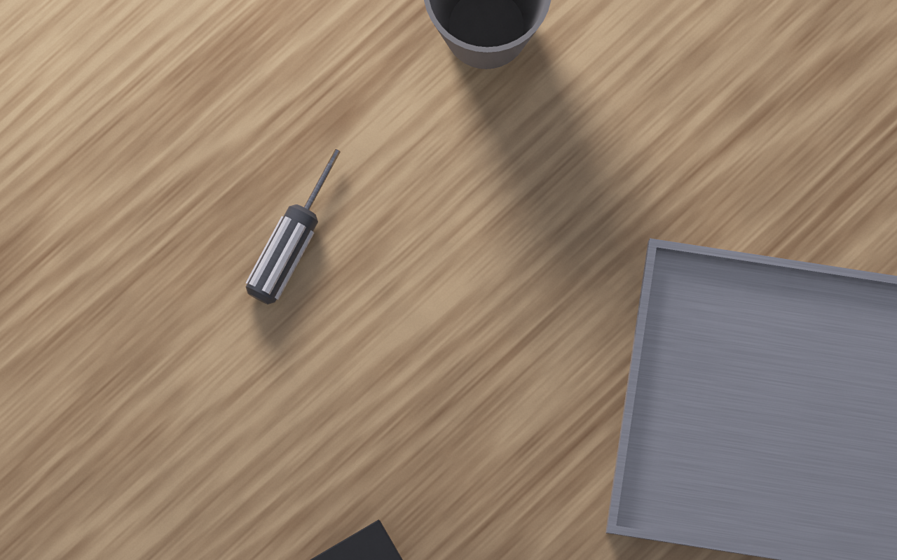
Where along the depth axis is the screwdriver @ (286,246), counting from the camera?
A) 1.27 meters
B) 0.78 meters
A) 1.27 meters
What is the depth value of the point at (512,138)?
A) 0.65 meters
B) 1.30 meters
B) 1.30 meters
What is the distance between the screwdriver @ (286,246) and the point at (742,264), measured point to point?
A) 0.27 meters
B) 1.02 meters
C) 0.53 meters
D) 0.14 meters
A) 0.27 meters
How far is it from the point at (808,322) over to the point at (266,268)?
A) 0.70 meters
B) 0.32 meters
C) 0.15 meters
B) 0.32 meters
Depth to the point at (762,194), please.
A) 1.29 meters
B) 0.90 meters
A) 1.29 meters
Depth estimate for the point at (266,268), please.
A) 1.86 meters
B) 1.27 meters
B) 1.27 meters
dist the point at (190,101) to the point at (762,194)?
A) 0.35 meters
B) 0.18 meters
A) 0.35 meters
If I'm looking through this camera, how far away is the point at (123,395)?
A) 0.42 meters
B) 1.28 meters
C) 0.61 meters
D) 0.88 meters
B) 1.28 meters
